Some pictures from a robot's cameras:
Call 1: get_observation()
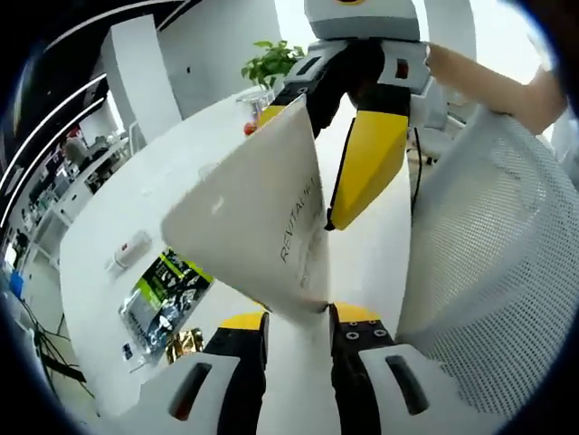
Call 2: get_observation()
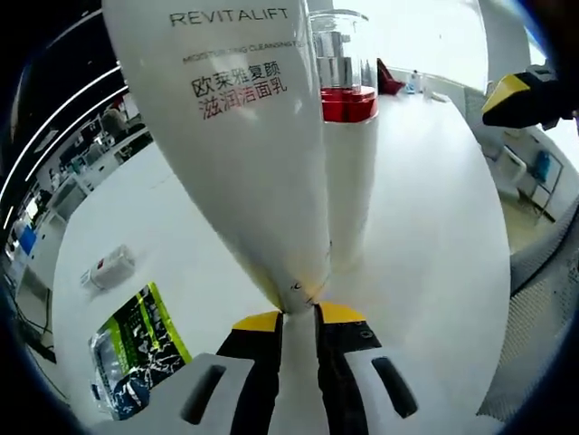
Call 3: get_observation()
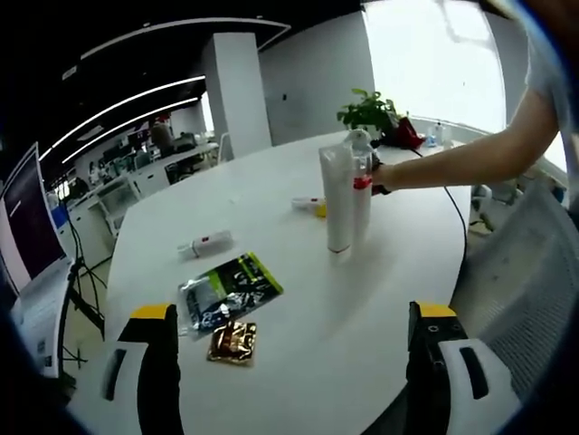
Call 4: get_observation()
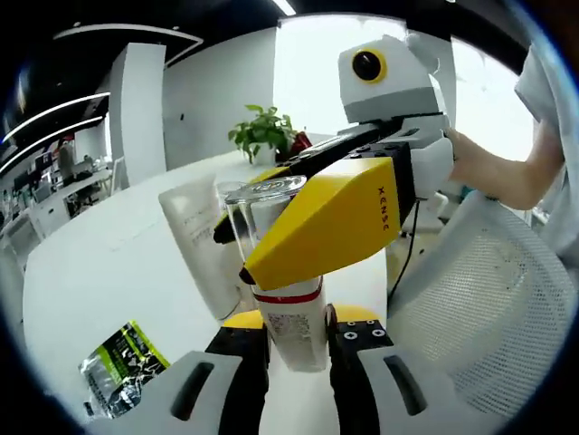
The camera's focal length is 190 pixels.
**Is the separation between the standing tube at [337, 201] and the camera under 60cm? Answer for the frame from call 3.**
Yes.

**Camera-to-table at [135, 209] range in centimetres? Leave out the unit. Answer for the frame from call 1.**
36.5

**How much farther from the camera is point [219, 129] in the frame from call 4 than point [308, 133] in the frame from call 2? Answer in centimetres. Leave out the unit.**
248.5

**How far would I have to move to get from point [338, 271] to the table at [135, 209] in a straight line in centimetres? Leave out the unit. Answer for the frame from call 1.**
48.5

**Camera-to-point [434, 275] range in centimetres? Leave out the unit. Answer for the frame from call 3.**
23.8

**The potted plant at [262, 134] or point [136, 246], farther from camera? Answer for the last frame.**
potted plant at [262, 134]

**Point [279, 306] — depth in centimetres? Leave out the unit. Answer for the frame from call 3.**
25.1

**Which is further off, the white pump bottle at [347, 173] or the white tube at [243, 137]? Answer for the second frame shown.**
white pump bottle

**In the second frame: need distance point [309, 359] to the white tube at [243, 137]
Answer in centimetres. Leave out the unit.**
13.3

